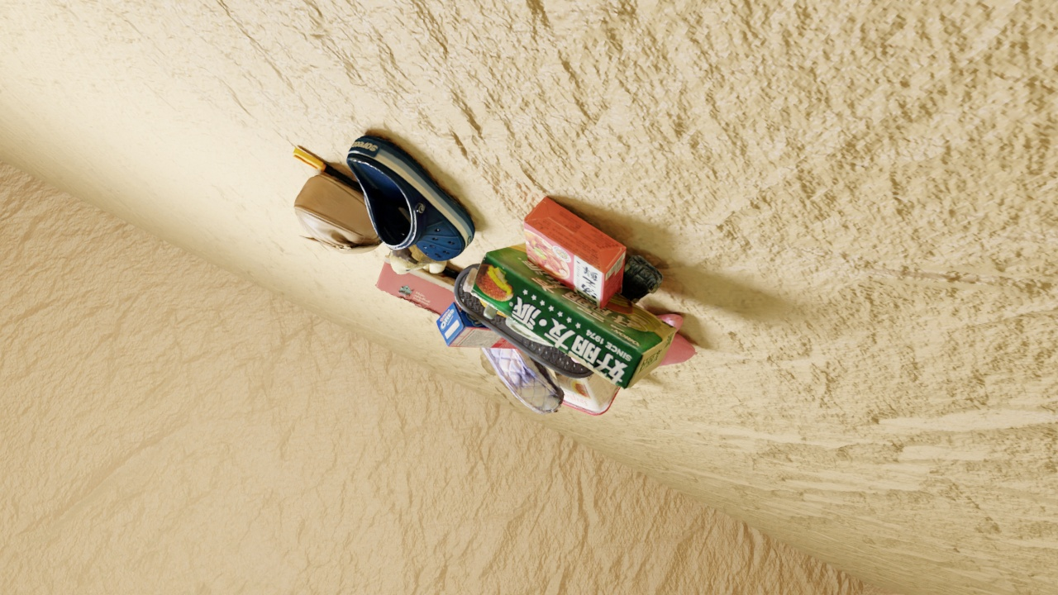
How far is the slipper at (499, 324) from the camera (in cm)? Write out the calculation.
Edges: (461, 270), (578, 379)
Real size across the line of sight ≈ 25.8 cm
Apparent size = √((578 − 461)² + (379 − 270)²) = 160 px
Focal length ≈ 760 px
Distance = focal length × real size ÷ apparent size = 760 × 25.8 ÷ 160 = 122.5 cm
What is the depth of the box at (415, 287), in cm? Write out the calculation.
Edges: (379, 272), (453, 298)
Real size across the line of sight ≈ 14.1 cm
Apparent size = √((453 − 379)² + (298 − 272)²) = 78 px
Distance = focal length × real size ÷ apparent size = 760 × 14.1 ÷ 78 = 137.4 cm
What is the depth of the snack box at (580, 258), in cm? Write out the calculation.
Edges: (523, 219), (622, 283)
Real size across the line of sight ≈ 13.7 cm
Apparent size = √((622 − 523)² + (283 − 219)²) = 118 px
Distance = focal length × real size ÷ apparent size = 760 × 13.7 ÷ 118 = 88.2 cm
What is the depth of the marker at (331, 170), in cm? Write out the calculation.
Edges: (293, 149), (361, 190)
Real size across the line of sight ≈ 11.7 cm
Apparent size = √((361 − 293)² + (190 − 149)²) = 79 px
Distance = focal length × real size ÷ apparent size = 760 × 11.7 ÷ 79 = 112.6 cm
